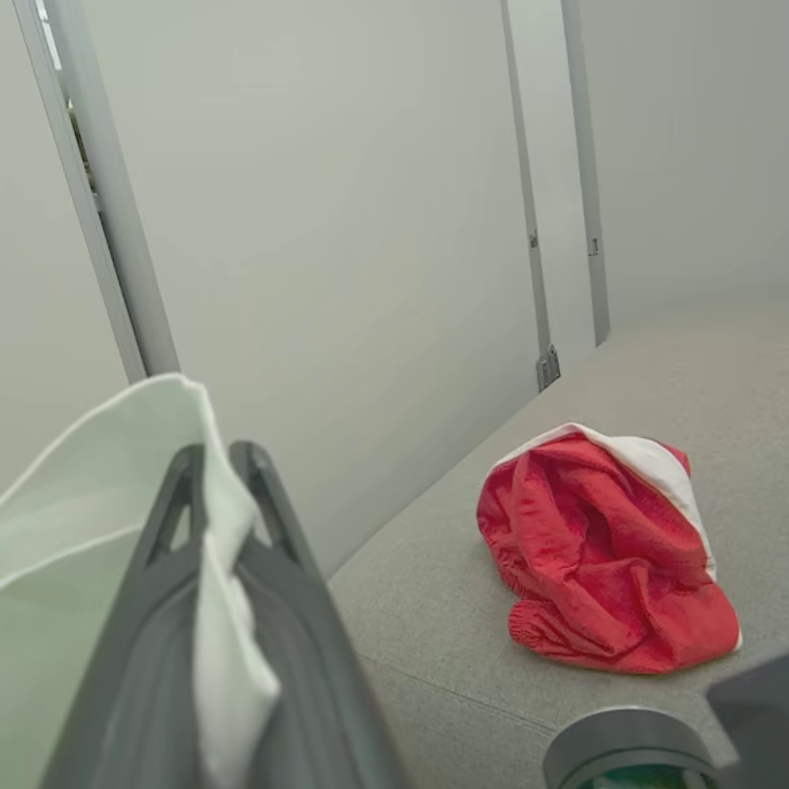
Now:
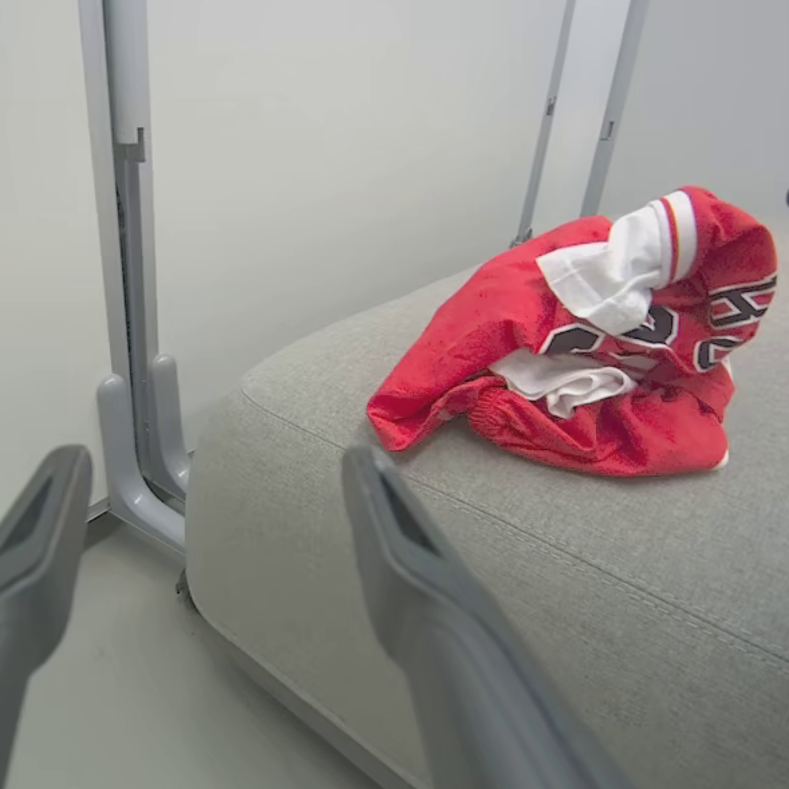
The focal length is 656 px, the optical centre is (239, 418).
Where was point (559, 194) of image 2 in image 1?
[568, 318]
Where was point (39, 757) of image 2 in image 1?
out of view
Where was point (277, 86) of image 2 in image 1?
[285, 326]
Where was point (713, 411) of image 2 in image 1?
[713, 597]
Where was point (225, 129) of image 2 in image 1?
[249, 375]
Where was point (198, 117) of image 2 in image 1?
[225, 374]
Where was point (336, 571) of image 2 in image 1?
out of view
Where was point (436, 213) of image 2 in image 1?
[454, 369]
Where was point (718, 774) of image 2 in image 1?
out of view
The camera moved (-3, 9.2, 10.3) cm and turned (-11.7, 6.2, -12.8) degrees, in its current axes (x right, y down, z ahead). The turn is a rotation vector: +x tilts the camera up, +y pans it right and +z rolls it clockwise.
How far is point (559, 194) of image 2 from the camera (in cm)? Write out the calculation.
In image 1: (568, 318)
Lens distortion: small
With the camera's turn undone = (568, 318) rotated by (11.7, -6.2, 12.8) degrees = (523, 253)
Disparity in y = 253 - 194 = 59 px
Pixels from centre = 253 - 418 = -165 px
Depth = (focal length * move down - pixels from centre * move ahead) / disparity = (656 * 9.2 - (-165) * 10.3) / 59 = (6035.2 - (-1699.5)) / 59 = 7734.7 / 59 = 131.1 cm
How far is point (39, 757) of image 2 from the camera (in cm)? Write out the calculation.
In image 1: out of view, so can't triangulate
Estimated depth ~ 60.6 cm
